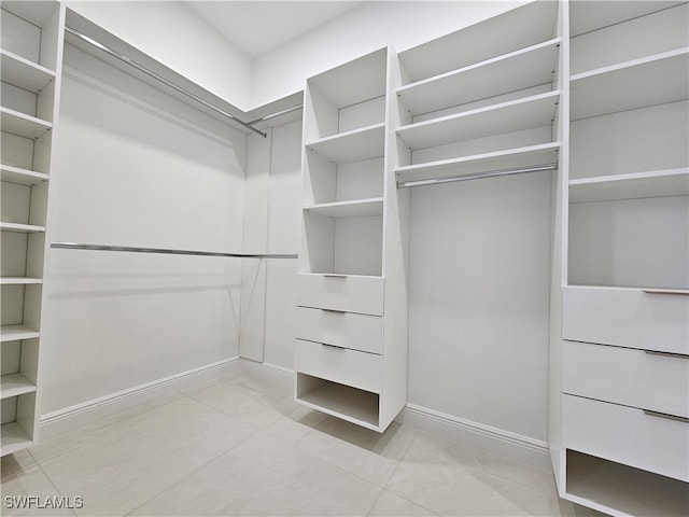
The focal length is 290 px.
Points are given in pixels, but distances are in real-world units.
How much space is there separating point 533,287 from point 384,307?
2.48ft

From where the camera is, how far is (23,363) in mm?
1437

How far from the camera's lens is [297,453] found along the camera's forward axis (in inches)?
58.9

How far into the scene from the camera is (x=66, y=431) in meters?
1.60

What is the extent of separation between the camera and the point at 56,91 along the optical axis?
1.32m

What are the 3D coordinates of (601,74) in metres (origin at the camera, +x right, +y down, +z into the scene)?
(0.98, -0.70, 1.12)

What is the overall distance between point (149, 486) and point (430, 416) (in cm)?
140

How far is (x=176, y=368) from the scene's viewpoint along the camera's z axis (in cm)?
215

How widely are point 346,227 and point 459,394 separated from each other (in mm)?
1232

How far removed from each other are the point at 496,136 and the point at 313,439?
1.93 meters

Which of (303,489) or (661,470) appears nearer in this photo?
(661,470)

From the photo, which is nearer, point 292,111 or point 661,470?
point 661,470

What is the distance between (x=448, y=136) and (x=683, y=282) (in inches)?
46.7

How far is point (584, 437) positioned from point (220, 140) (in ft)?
9.30

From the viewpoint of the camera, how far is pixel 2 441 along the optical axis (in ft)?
4.21

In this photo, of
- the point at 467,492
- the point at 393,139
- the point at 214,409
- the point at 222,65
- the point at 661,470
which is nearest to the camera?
the point at 661,470

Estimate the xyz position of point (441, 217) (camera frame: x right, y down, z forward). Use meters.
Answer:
(0.57, -0.24, 1.73)

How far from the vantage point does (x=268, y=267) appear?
8.08ft

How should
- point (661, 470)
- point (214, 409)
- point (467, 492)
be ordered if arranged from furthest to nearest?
point (214, 409), point (467, 492), point (661, 470)

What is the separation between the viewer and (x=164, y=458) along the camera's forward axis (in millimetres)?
1420

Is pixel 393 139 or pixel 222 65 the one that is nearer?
pixel 393 139

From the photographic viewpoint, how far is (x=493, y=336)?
5.16ft

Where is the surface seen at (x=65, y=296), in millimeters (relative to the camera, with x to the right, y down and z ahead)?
(-1548, 212, 1630)
